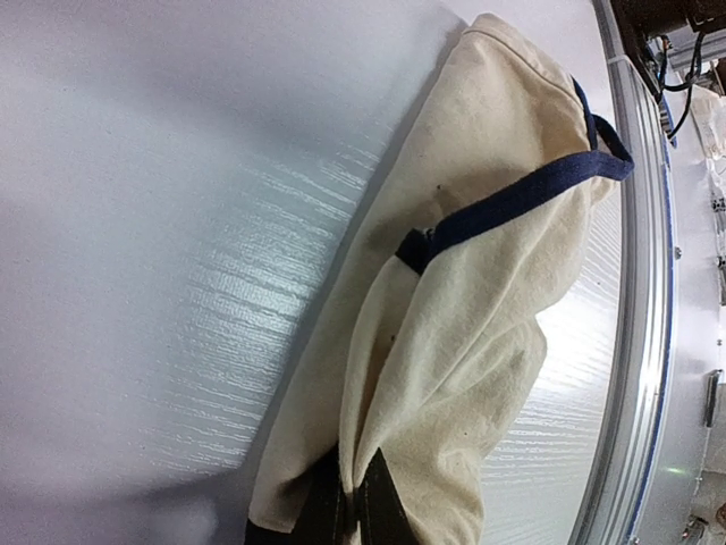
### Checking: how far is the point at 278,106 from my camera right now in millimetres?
98 mm

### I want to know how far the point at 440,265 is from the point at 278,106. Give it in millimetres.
60 mm

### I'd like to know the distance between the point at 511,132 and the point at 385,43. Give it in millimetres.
56 mm

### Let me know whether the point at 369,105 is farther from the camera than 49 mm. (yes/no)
yes

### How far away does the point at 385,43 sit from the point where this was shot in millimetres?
120 mm

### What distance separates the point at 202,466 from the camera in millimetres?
79 mm

